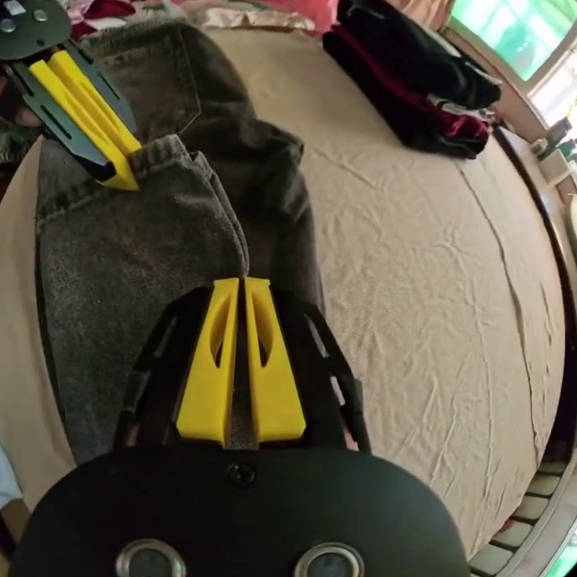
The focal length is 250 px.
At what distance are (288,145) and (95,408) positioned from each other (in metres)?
0.301

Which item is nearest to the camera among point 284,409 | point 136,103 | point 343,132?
point 284,409

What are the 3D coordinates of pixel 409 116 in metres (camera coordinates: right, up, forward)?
(0.207, 0.267, 0.327)

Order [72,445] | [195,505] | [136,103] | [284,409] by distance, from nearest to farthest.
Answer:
1. [195,505]
2. [284,409]
3. [72,445]
4. [136,103]

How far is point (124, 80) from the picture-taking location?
20.2 centimetres

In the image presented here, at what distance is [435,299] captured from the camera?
0.291 m

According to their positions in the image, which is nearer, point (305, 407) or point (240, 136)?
point (305, 407)

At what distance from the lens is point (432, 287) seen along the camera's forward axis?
29.5 centimetres

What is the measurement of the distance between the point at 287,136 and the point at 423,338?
0.884ft

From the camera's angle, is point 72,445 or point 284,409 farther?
point 72,445

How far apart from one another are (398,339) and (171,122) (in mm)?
340

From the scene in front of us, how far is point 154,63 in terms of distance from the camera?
212 mm

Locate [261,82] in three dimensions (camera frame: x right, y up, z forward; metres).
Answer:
(-0.026, 0.311, 0.303)

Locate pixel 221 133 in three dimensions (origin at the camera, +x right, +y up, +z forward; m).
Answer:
(-0.063, 0.158, 0.219)

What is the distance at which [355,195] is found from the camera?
0.950 ft

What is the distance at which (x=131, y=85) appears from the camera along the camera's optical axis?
20.6cm

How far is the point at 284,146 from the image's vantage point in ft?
0.748

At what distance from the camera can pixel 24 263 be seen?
0.154m

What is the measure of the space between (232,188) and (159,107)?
5.60 inches

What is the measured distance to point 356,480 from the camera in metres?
0.047

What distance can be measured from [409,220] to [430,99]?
20.6 cm

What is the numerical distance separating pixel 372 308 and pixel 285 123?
0.252m

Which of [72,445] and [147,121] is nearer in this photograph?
[72,445]
